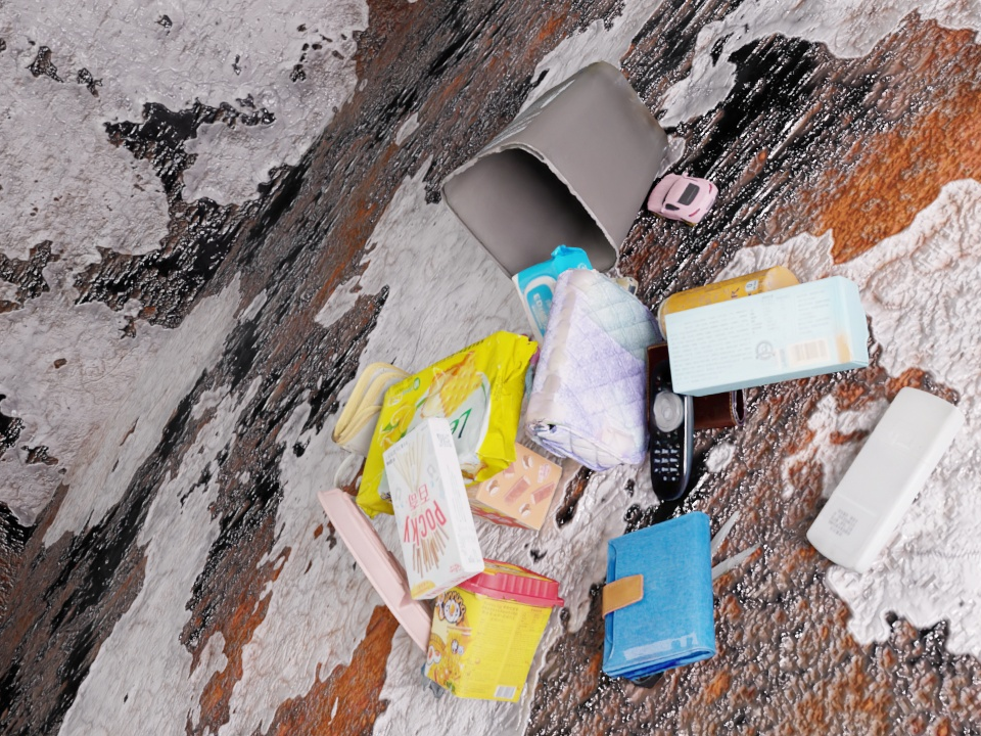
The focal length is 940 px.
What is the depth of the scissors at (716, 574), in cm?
83.1
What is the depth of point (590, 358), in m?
0.943
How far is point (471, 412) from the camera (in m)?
0.982
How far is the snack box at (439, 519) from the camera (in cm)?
90.9
